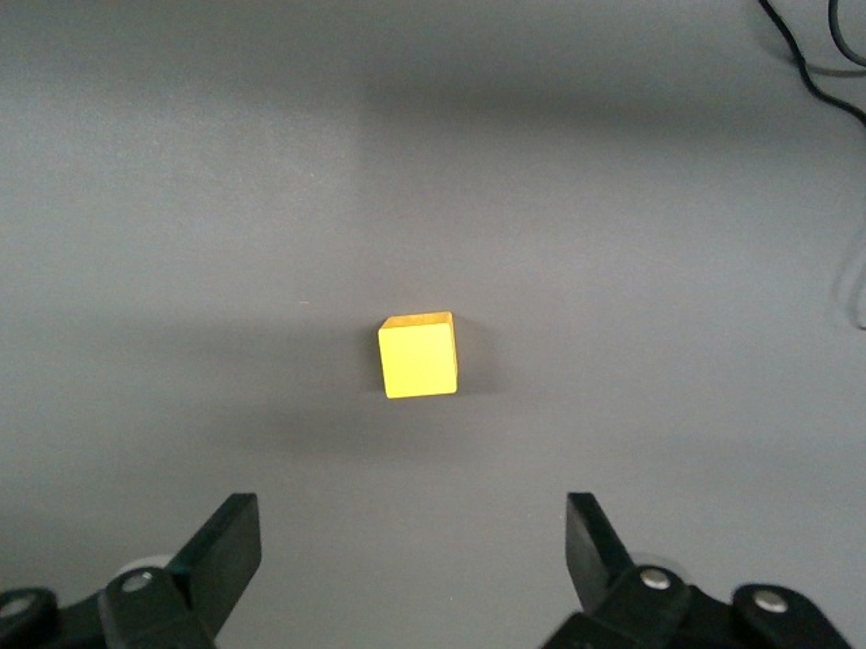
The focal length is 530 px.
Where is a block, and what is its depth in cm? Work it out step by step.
Position in the image: (416, 344)
Endpoints: (382, 358), (454, 352)
Size in pixels = sqrt((454 - 382)^2 + (358 - 352)^2) = 72 px
True size ≈ 5.0 cm
Depth = focal length * true size / size in pixels = 530 * 5.0 / 72 = 36.8 cm
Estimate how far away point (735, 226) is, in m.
0.38
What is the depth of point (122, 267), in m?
0.41
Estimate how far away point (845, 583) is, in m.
0.43
